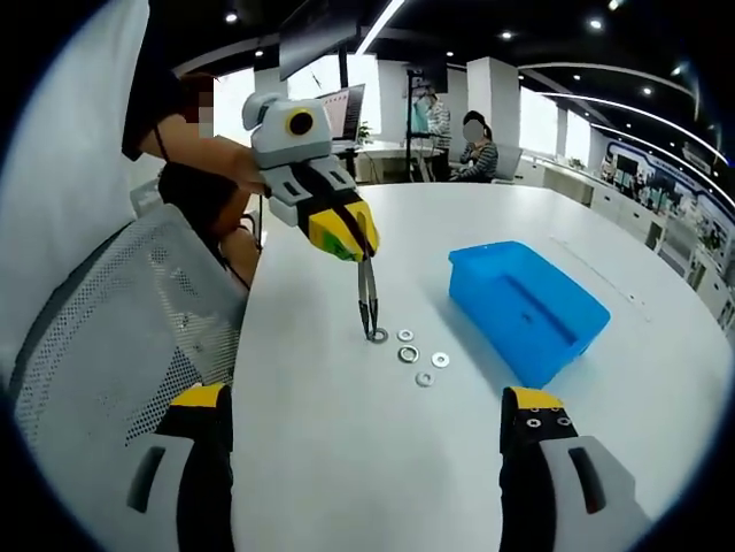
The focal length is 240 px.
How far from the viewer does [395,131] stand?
3.765 meters

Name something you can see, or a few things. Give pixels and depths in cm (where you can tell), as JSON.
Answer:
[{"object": "container", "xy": [530, 305], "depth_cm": 24.5}, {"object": "tweezers", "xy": [368, 293]}, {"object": "washer", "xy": [377, 335], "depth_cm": 22.9}]

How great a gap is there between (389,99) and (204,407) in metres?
4.719

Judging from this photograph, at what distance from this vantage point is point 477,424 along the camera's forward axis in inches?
5.75

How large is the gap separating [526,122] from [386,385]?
18.472ft

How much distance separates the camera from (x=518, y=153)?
177.4cm

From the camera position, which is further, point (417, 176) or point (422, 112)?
point (417, 176)

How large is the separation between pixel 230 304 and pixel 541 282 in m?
0.386

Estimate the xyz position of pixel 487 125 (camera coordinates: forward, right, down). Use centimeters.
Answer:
(160.3, 102.6, -134.0)

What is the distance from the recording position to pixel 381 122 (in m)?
3.668

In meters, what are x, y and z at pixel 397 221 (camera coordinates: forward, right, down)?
(0.467, 0.057, -0.117)

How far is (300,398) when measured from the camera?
0.569 feet

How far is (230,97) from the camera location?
2848mm

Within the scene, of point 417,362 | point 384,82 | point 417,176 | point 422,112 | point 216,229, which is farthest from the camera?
point 384,82

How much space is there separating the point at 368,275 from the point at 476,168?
2113 millimetres

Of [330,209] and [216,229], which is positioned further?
[216,229]

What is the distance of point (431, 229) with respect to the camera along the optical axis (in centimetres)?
43.0

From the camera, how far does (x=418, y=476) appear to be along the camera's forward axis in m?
0.119
